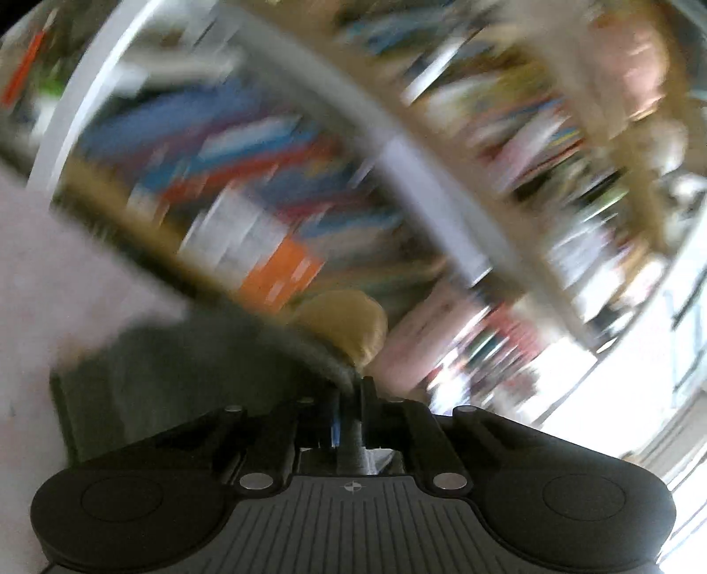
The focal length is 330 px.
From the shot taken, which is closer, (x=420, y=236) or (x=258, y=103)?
(x=258, y=103)

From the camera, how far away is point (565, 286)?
0.435 meters

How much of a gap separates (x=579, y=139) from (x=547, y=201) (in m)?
0.144

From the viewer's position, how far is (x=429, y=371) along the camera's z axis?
460 mm

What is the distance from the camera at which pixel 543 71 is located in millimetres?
333

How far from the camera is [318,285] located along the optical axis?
43.6 cm

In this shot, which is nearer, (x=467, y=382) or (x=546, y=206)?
(x=546, y=206)

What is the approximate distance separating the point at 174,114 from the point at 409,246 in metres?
0.364

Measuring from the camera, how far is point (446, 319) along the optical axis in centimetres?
42.3

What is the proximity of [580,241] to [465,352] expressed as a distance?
0.264 meters

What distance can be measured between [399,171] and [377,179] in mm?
78

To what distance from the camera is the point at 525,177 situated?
0.432 m

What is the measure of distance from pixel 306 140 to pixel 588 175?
1.325 feet

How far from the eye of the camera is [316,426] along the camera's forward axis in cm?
8.8

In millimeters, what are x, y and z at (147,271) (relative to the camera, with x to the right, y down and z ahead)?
(-241, -38, 327)

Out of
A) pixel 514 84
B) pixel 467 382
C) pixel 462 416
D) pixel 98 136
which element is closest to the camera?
pixel 462 416

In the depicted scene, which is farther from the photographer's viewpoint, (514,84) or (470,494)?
(514,84)

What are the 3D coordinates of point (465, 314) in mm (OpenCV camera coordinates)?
(146, 13, 421)

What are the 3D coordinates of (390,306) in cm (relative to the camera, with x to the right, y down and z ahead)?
(5.1, 0.3, 48.1)

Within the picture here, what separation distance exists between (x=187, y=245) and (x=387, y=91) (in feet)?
0.902

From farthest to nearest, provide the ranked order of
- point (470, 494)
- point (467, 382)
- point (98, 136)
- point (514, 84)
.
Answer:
point (467, 382) > point (514, 84) > point (98, 136) > point (470, 494)

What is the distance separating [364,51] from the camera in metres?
0.314

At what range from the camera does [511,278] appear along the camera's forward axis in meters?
0.547
